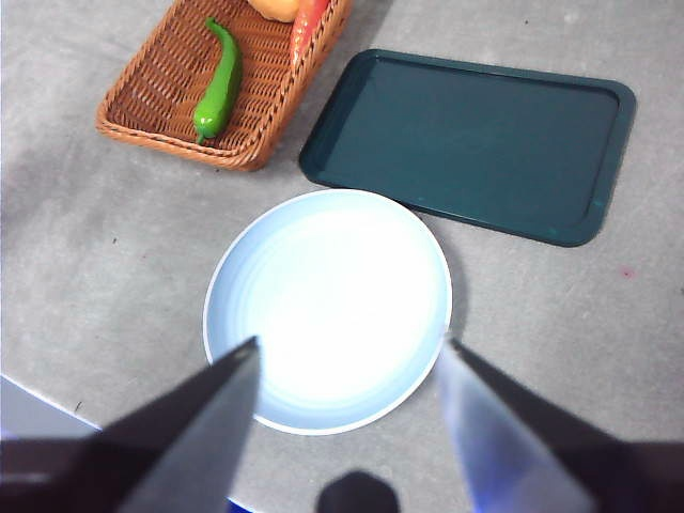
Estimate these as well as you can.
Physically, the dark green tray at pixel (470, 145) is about 26.5 cm in length.
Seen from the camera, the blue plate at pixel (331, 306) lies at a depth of 39.0 cm.
